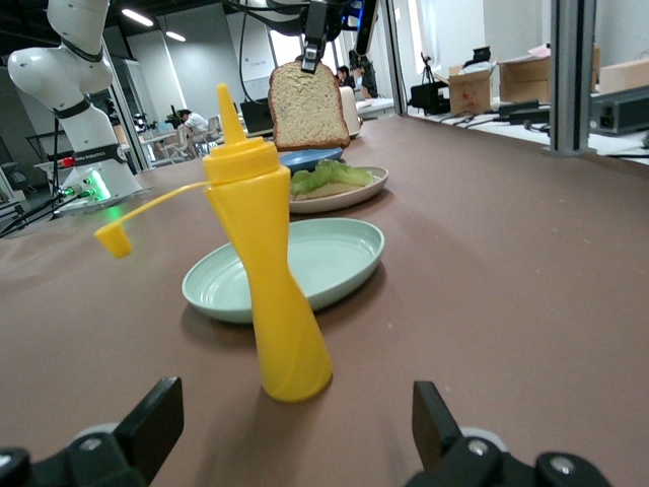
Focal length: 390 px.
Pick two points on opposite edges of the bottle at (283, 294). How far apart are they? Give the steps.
Actual span ~ 15.0 cm
Edge pixels: (216, 147), (325, 386)
Span in the image = sqrt((325 - 216)**2 + (386 - 147)**2) = 263 px
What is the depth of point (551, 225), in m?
0.387
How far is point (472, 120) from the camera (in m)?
1.198
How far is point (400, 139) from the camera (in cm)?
108.6
